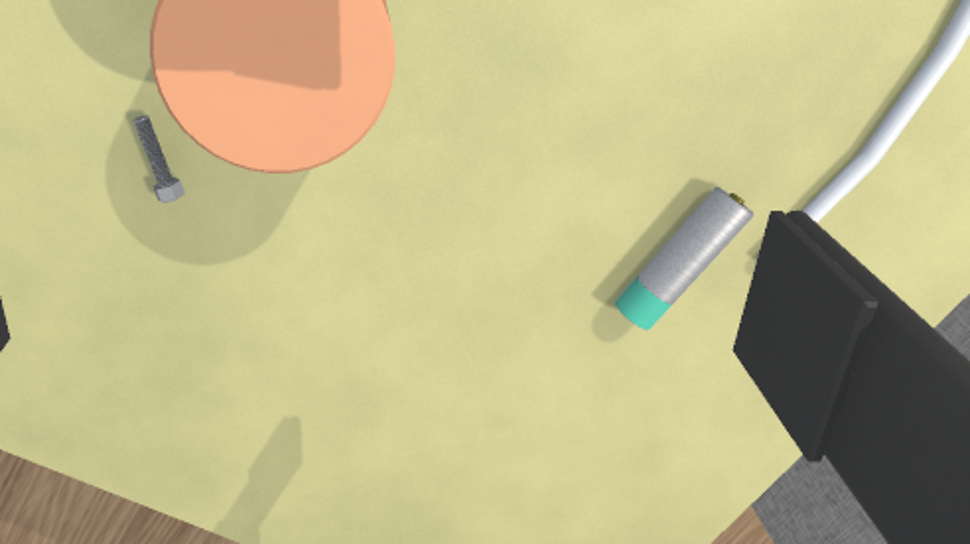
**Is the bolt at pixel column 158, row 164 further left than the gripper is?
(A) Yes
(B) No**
A

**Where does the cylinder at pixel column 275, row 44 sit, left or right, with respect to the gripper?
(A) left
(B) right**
A

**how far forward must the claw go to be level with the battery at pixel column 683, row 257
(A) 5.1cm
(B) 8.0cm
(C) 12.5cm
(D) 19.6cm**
C

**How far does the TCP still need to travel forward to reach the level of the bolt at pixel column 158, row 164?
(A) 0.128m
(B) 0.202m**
A

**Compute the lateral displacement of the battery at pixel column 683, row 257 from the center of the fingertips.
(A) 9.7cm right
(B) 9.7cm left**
A

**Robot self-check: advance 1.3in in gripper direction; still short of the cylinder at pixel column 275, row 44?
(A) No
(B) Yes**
B

